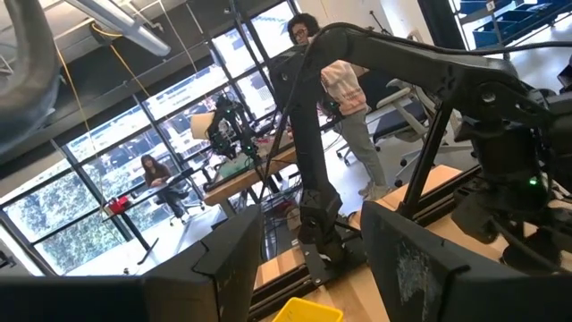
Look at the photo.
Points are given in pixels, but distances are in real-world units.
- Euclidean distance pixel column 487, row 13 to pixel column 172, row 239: 4.9 m.
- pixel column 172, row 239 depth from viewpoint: 3.9 m.
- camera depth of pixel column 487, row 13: 3.4 m.
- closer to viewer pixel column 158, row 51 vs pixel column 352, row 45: Pixel column 352, row 45.
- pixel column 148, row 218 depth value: 4.0 m.
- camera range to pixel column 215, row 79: 3.8 m.
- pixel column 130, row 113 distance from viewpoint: 3.7 m.
